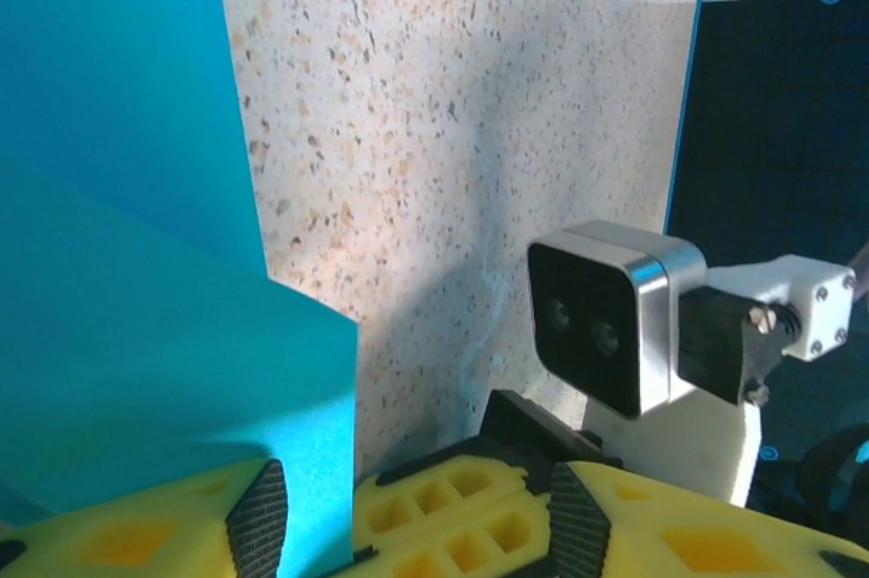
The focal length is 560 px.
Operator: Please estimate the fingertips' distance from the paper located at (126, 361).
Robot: 2 in
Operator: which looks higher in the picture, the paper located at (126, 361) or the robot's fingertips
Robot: the paper located at (126, 361)
